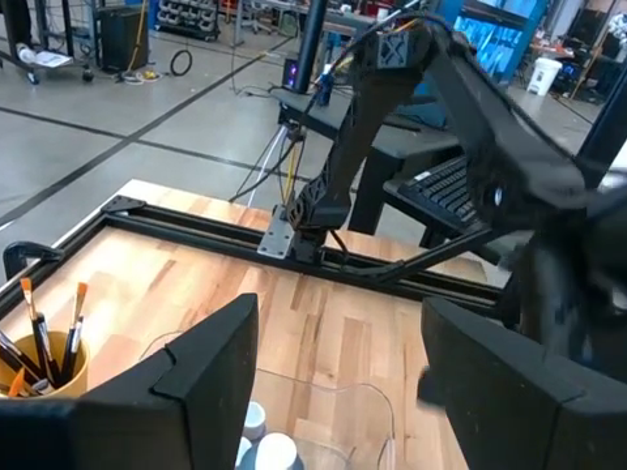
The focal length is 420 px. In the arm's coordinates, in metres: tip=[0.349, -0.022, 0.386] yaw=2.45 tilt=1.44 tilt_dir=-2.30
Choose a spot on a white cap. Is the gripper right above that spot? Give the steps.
White cap: at (277, 445)
Spot straight below the gripper: below the picture
Offset right in the picture ≈ 0.015 m
Offset up in the picture ≈ 0.107 m
Picture right, in the arm's axes = (cos(yaw), sin(yaw)) = (cos(2.45), sin(2.45)) = (-0.770, 0.638)
Picture up, in the arm's axes = (-sin(yaw), cos(yaw)) = (-0.638, -0.770)
Move = offset right × picture right + offset up × picture up = 0.015 × (-0.770, 0.638) + 0.107 × (-0.638, -0.770) = (-0.080, -0.073) m
New position = tip + move = (0.349, -0.022) + (-0.080, -0.073) = (0.269, -0.095) m
Distance to move = √((-0.080)² + (-0.073)²) = 0.108 m
Lined up (within 0.02 m)? 0.108 ≥ 0.02, so no
